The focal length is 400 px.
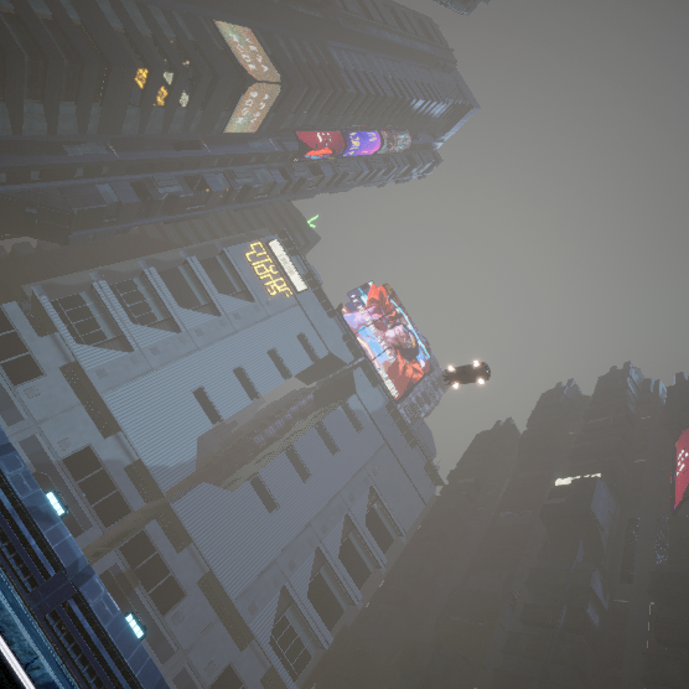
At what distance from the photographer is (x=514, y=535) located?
2193 inches

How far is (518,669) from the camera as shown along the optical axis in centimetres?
3551

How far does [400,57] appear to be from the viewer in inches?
3121

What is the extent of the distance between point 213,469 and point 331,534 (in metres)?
31.0

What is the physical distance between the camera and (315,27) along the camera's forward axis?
195ft

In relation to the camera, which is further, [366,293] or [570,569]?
[366,293]

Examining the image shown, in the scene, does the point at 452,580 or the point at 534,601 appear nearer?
the point at 534,601

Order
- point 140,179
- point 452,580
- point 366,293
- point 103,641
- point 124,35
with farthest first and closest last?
1. point 366,293
2. point 452,580
3. point 140,179
4. point 124,35
5. point 103,641

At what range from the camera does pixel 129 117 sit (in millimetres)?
43001

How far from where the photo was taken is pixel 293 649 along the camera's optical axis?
43.7 m

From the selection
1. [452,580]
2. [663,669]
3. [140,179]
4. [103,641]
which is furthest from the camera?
[452,580]

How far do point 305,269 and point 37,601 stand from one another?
56152 mm

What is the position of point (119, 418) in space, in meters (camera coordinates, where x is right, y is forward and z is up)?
(-23.38, 41.47, -7.70)

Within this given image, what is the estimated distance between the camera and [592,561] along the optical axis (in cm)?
4306

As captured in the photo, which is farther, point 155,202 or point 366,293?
point 366,293

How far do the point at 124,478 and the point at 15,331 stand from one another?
58.5ft

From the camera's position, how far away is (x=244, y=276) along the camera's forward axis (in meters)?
57.9

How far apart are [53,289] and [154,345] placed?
40.6 ft

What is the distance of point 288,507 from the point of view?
48.8 metres

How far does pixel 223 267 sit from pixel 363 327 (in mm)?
25279

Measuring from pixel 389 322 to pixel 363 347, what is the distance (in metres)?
9.65

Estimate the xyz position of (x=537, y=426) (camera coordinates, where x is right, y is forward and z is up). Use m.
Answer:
(37.72, 77.01, -16.16)

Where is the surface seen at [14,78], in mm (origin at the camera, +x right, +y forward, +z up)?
(-26985, 32865, 21720)
